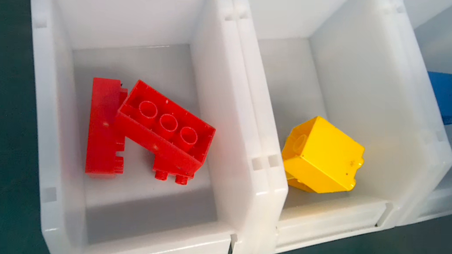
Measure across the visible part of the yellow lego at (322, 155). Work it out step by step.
Real span ≈ 4.8 cm
Endpoints: (310, 191), (333, 126)
Span in pixels = √((333 - 310)² + (191 - 126)²) = 69 px
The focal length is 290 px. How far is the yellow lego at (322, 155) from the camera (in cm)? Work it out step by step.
Distance from the camera = focal length × real span / span in pixels = 290 × 4.8 / 69 = 20.2 cm
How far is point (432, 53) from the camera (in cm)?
28.4
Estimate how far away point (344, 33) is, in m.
0.24
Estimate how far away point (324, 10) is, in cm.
24.3
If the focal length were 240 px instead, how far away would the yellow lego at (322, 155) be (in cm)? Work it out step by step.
Distance from the camera = focal length × real span / span in pixels = 240 × 4.8 / 69 = 16.7 cm
